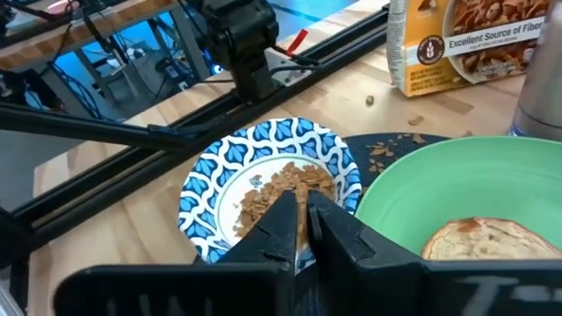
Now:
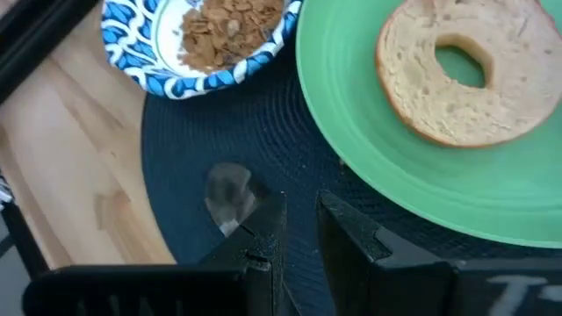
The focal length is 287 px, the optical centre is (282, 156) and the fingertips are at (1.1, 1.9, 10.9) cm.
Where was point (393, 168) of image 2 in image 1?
out of view
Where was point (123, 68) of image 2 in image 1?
[190, 237]
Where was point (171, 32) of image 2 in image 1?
[232, 204]
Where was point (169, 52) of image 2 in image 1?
[227, 222]
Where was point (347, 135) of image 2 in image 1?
out of view
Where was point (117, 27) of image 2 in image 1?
[192, 198]
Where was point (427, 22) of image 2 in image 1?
[465, 250]
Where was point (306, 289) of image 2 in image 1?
out of view
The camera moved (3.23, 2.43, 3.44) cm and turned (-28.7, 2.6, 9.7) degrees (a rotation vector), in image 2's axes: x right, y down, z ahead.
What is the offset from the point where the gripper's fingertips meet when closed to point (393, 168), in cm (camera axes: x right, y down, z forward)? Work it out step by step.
In image 1: out of view, so can't triangulate
Estimated depth ≈ 18.3 cm
Right of the camera = (x - centre x) * depth / focal length = (393 - 282) * 18.3 / 287 = 7.1 cm
Down from the camera = (y - centre y) * depth / focal length = (168 - 156) * 18.3 / 287 = 0.8 cm
From the fingertips = (right, down, depth) - fingertips = (7.1, 0.8, 18.3) - (1.1, 1.9, 10.9) = (6.0, -1.1, 7.4) cm
If I closed now, would that point be between the fingertips? no
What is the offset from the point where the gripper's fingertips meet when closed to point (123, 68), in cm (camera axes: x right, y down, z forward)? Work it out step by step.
In image 1: (190, 237)
Lens distortion: small
With the camera's turn undone = (190, 237) rotated by (28.7, -2.6, -9.7) degrees = (180, 106)
Parallax in x = 180 - 123 = 57 px
Pixels from centre = 180 - 282 = -102 px
Depth = (focal length * move right - pixels from centre * move ahead) / parallax = (287 * 3.23 - (-102) * 3.44) / 57 = (927.01 - (-350.88)) / 57 = 1277.89 / 57 = 22.4 cm
Right of the camera ≈ -12.5 cm
Down from the camera ≈ -7.0 cm
From the fingertips = (right, down, depth) - fingertips = (-12.5, -7.0, 22.4) - (1.1, 1.9, 10.9) = (-13.6, -8.9, 11.5) cm
If I closed now, would that point be between the fingertips? no
